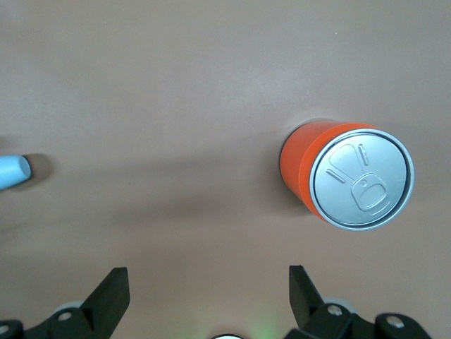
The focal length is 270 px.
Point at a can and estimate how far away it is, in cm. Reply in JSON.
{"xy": [349, 171], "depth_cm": 42.2}
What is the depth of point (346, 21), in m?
0.565
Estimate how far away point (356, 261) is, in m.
0.669
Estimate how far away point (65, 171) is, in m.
0.630
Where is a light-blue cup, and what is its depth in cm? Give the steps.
Position in the image: (15, 166)
Edges: (15, 155), (15, 184)
Size in the image = 184 - 155 = 29 px
True size ~ 6.4 cm
Depth = focal length * true size / size in the image = 270 * 6.4 / 29 = 59.6 cm
